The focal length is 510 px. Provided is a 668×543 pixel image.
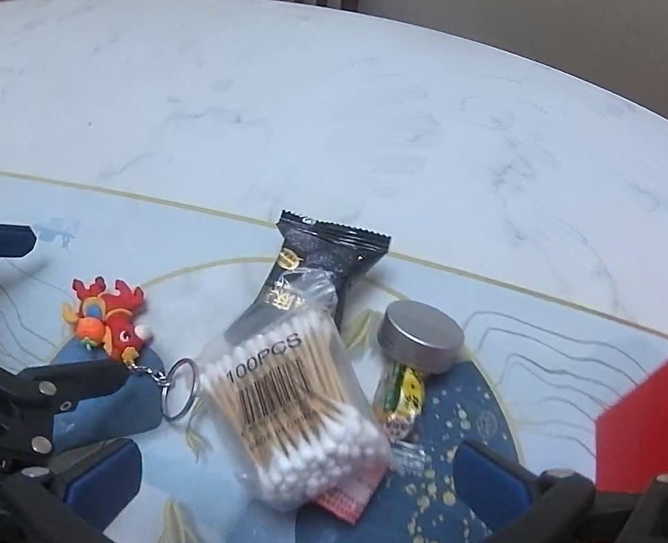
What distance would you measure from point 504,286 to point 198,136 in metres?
0.229

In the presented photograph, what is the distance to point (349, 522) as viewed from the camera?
0.199m

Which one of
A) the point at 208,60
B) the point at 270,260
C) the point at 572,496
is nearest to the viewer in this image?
the point at 572,496

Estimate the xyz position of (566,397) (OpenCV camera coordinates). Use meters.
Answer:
(0.125, 0.064, 0.245)

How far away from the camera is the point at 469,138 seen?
1.201 ft

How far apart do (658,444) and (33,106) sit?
49.0 cm

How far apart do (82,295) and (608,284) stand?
31.3cm

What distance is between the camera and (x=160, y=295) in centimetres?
26.2

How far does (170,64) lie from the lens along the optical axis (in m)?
0.405

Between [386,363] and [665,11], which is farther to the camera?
[665,11]

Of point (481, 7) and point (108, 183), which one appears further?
point (481, 7)

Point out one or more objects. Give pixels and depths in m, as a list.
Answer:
- grey round tin [424, 338]: 0.227 m
- small candy [400, 399]: 0.219 m
- black sachet [307, 262]: 0.238 m

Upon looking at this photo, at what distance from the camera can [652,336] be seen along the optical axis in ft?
0.897

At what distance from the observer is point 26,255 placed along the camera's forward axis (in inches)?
10.72

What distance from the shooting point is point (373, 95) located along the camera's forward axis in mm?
389

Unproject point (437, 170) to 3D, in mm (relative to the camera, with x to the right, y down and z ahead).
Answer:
(71, -70, 340)

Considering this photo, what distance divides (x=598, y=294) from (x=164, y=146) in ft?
0.999

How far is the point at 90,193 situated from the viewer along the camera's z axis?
12.03 inches
